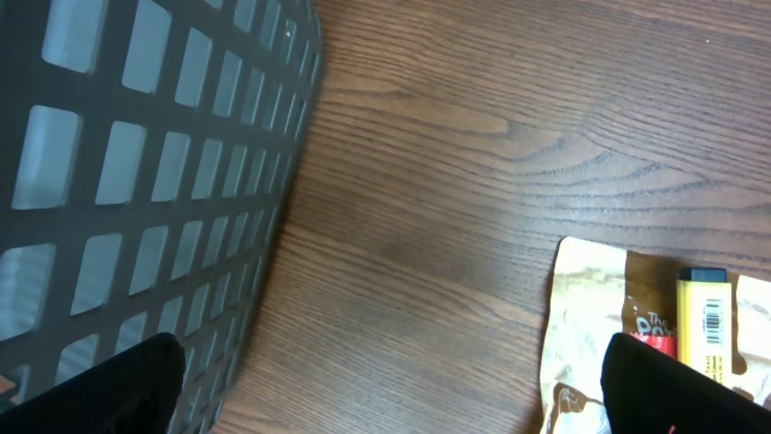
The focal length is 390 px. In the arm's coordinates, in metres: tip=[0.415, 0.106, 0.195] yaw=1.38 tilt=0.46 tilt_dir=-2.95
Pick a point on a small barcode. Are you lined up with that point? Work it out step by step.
Small barcode: pixel (713, 308)
Going straight down, the gripper lands at: (434, 255)
Offset right in the image ≈ 0.161 m
Offset up in the image ≈ -0.020 m
Image right, in the arm's axes = (cos(yaw), sin(yaw)) = (cos(1.38), sin(1.38)) = (0.190, 0.982)
Image up, in the arm's axes = (-sin(yaw), cos(yaw)) = (-0.982, 0.190)
Move = offset right × image right + offset up × image up = 0.161 × (0.190, 0.982) + (-0.020) × (-0.982, 0.190) = (0.050, 0.154) m
Target = tip + move = (0.415, 0.106) + (0.050, 0.154) = (0.465, 0.260) m
Length of the move = √(0.050² + 0.154²) = 0.162 m
Lined up (within 0.02 m)? 0.162 ≥ 0.02, so no
